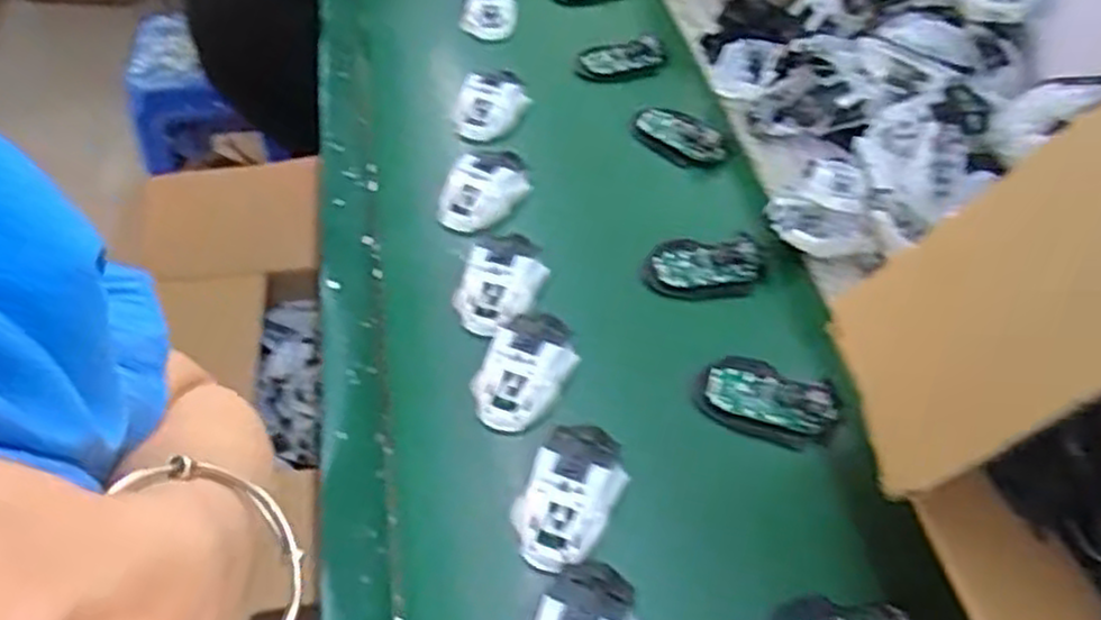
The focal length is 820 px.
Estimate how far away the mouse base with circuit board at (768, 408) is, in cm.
68.0
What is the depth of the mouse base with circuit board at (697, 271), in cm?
77.3
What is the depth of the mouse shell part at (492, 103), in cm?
92.6
